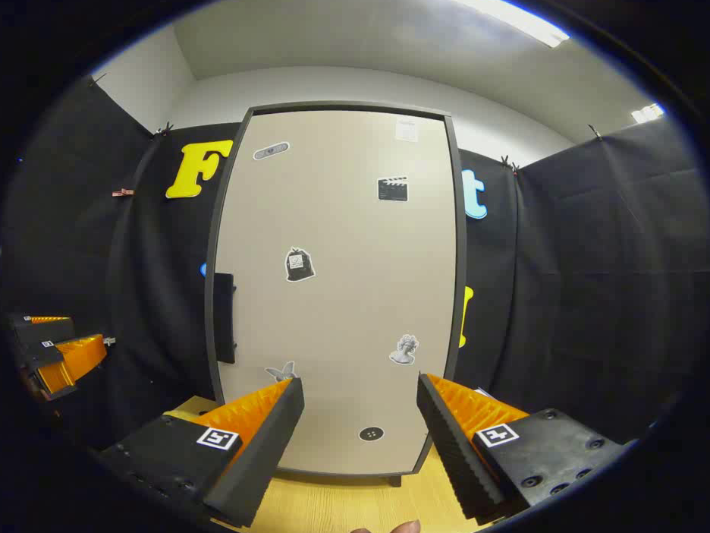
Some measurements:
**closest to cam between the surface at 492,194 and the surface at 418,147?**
the surface at 418,147

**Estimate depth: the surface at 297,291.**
295 millimeters

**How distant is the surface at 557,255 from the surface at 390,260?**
825 millimeters

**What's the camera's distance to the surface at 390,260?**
299 millimeters

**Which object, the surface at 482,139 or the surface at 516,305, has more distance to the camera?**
the surface at 482,139

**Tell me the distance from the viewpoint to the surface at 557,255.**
687 millimeters

